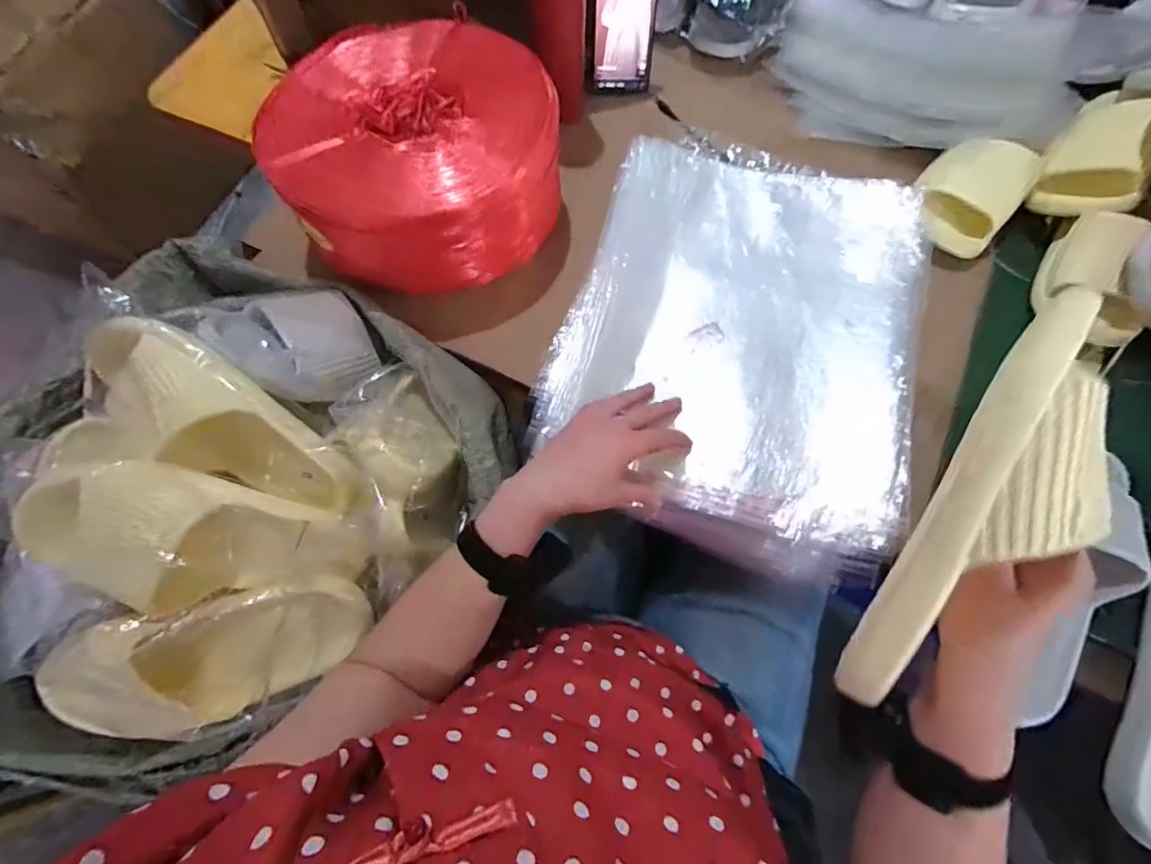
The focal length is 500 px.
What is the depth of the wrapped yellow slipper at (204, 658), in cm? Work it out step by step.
Opposite edges: (35, 692), (371, 625)
True span across the line of sight ≈ 27.9 cm
Span in pixels = √((371 - 35)² + (692 - 625)²) = 343 px
Depth = focal length · true span / span in pixels = 500 · 27.9 / 343 = 40.7 cm
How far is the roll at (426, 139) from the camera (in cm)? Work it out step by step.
Opposite edges: (252, 153), (559, 153)
True span across the line of sight ≈ 33.2 cm
Span in pixels = 559 - 252 = 307 px
Depth = focal length · true span / span in pixels = 500 · 33.2 / 307 = 54.1 cm
